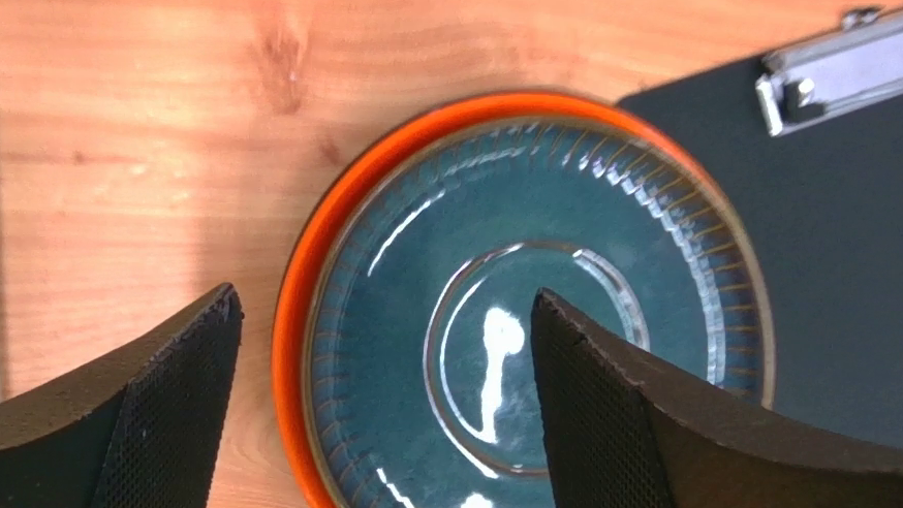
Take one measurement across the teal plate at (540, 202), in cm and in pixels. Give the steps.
Actual size ~ 14.0 cm
Edge pixels: (335, 501), (700, 182)
Size in pixels = sqrt((700 - 335)**2 + (501 - 182)**2) = 485 px
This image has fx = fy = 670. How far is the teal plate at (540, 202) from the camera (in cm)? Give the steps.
Distance from the camera = focal length * actual size / size in pixels = 670 * 14.0 / 485 = 19.3 cm
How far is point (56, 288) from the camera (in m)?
0.200
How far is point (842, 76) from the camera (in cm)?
24.2
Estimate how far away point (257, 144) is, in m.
0.212
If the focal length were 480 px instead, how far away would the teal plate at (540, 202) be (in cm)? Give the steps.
Distance from the camera = focal length * actual size / size in pixels = 480 * 14.0 / 485 = 13.9 cm
